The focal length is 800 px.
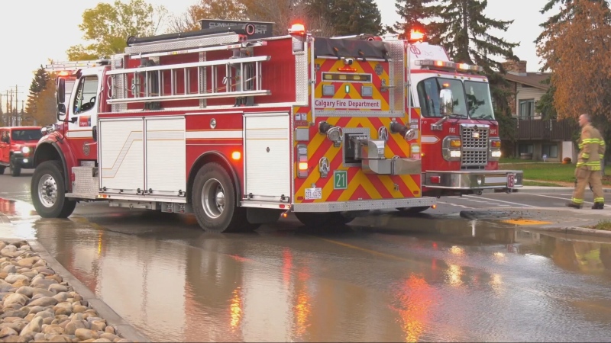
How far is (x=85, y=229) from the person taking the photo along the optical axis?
13.4 m

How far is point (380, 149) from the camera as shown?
1192 cm

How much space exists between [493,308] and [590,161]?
29.8 ft

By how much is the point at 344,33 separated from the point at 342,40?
36.6 metres

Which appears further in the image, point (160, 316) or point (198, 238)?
point (198, 238)

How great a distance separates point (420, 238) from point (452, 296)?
4.20 meters

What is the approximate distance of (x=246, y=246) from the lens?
1123 centimetres

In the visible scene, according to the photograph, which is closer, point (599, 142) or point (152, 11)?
point (599, 142)

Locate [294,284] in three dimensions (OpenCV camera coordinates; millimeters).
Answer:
(-116, 1191, 8422)

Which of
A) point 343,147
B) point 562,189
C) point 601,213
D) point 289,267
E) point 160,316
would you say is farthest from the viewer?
point 562,189

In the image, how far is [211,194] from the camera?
1267 cm

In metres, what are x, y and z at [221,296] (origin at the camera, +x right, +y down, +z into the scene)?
(-0.82, 1.23, 7.89)

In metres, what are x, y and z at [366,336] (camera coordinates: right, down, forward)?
(0.48, 1.30, 6.31)

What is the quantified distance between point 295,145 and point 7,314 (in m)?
5.28

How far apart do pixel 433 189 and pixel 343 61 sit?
357 centimetres

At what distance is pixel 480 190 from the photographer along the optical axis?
1402 cm

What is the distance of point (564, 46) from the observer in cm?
3122

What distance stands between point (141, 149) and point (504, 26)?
32.0 meters

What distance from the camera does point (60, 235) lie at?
496 inches

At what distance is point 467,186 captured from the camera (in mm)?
13703

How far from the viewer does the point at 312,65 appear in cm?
1156

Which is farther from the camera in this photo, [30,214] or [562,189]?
[562,189]

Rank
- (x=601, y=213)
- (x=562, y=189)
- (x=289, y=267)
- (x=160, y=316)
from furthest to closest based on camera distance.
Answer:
(x=562, y=189) → (x=601, y=213) → (x=289, y=267) → (x=160, y=316)
